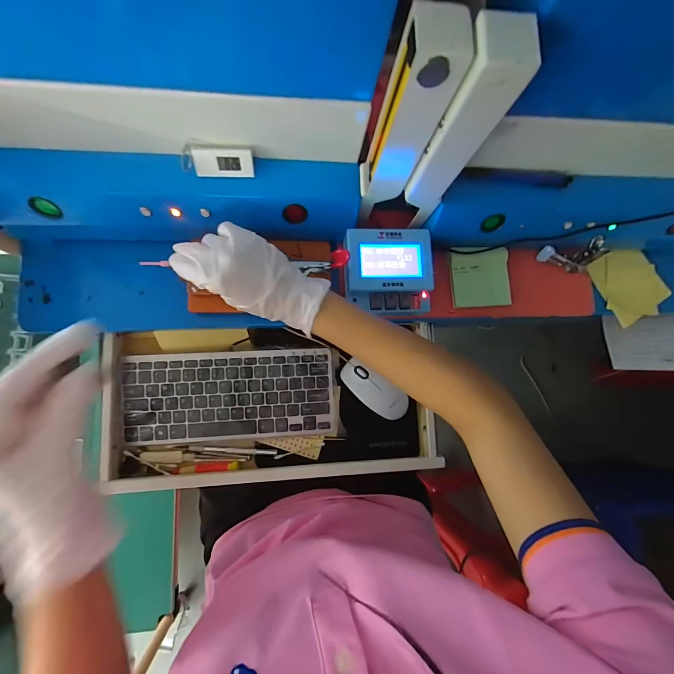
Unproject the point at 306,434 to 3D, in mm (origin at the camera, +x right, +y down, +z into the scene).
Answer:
(-43, 138, 445)

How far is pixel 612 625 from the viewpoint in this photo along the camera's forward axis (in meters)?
0.167

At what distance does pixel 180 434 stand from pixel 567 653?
421 millimetres

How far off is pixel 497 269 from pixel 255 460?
40.7 cm

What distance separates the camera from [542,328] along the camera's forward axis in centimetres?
101.1

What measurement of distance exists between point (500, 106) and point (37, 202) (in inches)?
16.64

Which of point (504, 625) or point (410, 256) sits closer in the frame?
point (504, 625)

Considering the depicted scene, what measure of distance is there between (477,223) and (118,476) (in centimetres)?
55.2

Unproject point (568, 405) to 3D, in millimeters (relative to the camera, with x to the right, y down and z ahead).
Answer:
(864, 256, 1178)

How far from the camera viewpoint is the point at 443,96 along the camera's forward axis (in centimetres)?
22.0

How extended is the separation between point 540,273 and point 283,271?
0.343m

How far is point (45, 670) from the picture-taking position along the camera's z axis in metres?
0.229

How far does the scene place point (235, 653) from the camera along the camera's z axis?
8.94 inches

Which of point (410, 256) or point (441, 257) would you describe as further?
point (441, 257)

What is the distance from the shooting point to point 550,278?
413 mm

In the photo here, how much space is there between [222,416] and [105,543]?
8.20 inches

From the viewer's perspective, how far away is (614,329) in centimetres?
56.9

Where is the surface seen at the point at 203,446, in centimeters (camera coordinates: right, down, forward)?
(-18.0, 14.7, 42.6)

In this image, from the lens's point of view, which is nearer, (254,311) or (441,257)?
(254,311)

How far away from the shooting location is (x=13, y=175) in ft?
1.070

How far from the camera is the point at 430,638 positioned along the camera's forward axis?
0.195 m

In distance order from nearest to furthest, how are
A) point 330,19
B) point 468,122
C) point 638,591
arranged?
point 638,591
point 468,122
point 330,19

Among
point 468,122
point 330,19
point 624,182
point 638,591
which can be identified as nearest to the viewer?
point 638,591
